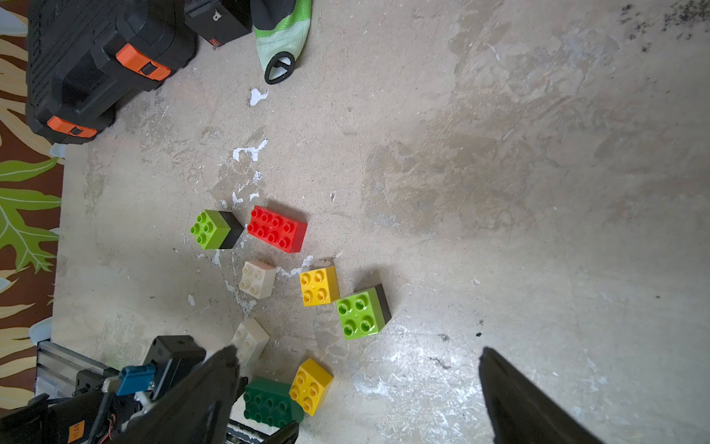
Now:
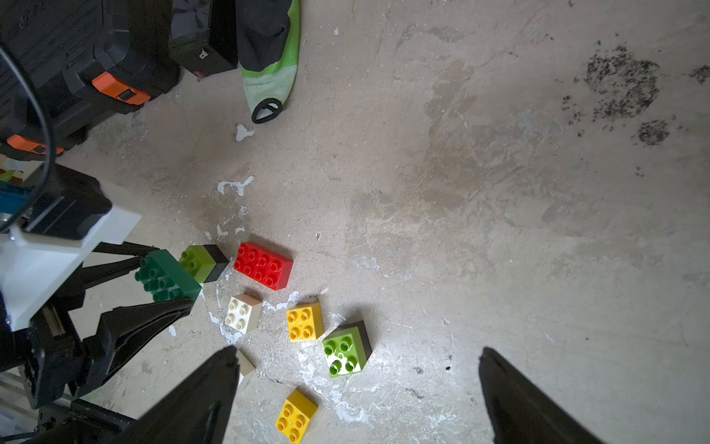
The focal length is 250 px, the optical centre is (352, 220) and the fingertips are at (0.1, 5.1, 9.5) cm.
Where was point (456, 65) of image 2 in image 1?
out of view
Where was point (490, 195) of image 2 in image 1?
[529, 133]
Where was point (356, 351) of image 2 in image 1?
[373, 311]
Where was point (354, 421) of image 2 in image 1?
[372, 393]
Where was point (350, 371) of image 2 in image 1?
[366, 332]
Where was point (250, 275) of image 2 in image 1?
[263, 239]
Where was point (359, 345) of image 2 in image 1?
[376, 306]
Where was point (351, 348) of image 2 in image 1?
[367, 308]
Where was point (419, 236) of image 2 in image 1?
[444, 188]
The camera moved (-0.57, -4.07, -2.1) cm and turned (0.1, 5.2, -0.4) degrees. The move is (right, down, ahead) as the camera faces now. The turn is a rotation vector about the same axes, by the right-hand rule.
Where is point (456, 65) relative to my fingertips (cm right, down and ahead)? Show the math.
Match in image 1: out of view, so can't triangulate
Estimated depth ≈ 24.7 cm
Right of the camera ≈ 10.3 cm
Down from the camera ≈ -14.3 cm
From the fingertips = (right, down, depth) - fingertips = (10.3, -14.3, 24.7) - (0.1, 5.1, 9.5) = (10.2, -19.4, 15.2) cm
Is that point where the fingertips would close? no
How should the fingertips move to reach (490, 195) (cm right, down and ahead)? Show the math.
Match in image 1: (529, 133)
Lens distortion: small, but non-square pixels can throw off triangulation
Estimated depth ≈ 23.0 cm
Right of the camera = (x - centre x) · depth / focal length = (490 - 352) · 23.0 / 250 = 12.7 cm
Down from the camera = (y - centre y) · depth / focal length = (195 - 220) · 23.0 / 250 = -2.3 cm
From the fingertips = (right, down, depth) - fingertips = (12.7, -2.3, 23.0) - (0.1, 5.1, 9.5) = (12.6, -7.4, 13.5) cm
Is that point where the fingertips would close? no
